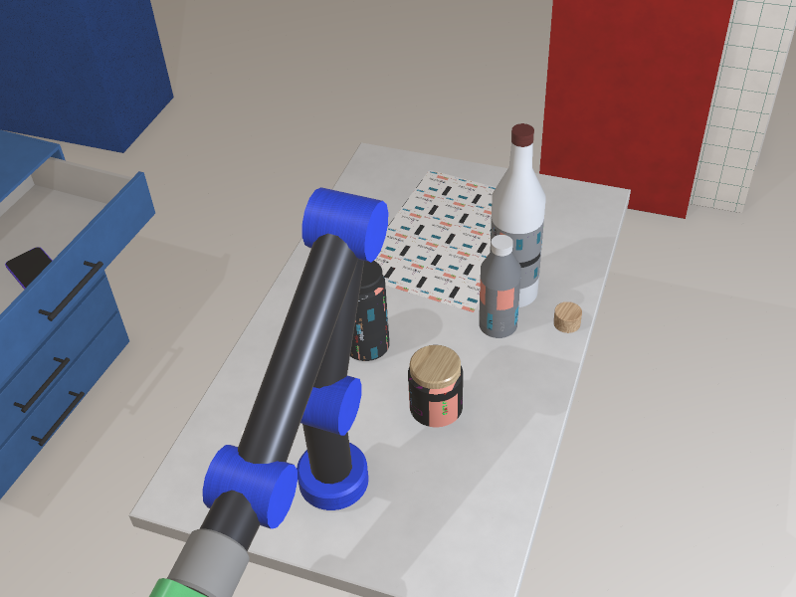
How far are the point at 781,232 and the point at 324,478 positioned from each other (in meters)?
1.859

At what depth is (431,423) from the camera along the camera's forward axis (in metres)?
1.297

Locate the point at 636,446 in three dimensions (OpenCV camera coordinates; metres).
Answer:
(0.532, 0.330, 2.134)

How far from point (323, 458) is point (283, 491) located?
177mm

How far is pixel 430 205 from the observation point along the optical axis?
1.645 m

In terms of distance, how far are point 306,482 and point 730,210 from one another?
6.112 ft

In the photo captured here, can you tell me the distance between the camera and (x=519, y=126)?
1.283 metres

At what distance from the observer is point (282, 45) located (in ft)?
11.240

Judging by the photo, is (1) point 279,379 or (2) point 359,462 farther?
(2) point 359,462

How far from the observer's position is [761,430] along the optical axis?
2.151 metres

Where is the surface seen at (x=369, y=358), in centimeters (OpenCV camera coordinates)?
(-4.1, 8.7, 138.8)

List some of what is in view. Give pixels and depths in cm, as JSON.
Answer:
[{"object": "jar", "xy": [435, 386], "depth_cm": 124.6}]

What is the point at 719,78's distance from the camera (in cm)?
241.7

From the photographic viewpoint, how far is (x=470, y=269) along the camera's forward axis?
152.8cm

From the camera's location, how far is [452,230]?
1597 millimetres

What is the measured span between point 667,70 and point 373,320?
1388 millimetres

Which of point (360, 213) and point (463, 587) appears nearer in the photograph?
point (360, 213)

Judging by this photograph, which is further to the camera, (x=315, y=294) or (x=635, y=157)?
(x=635, y=157)
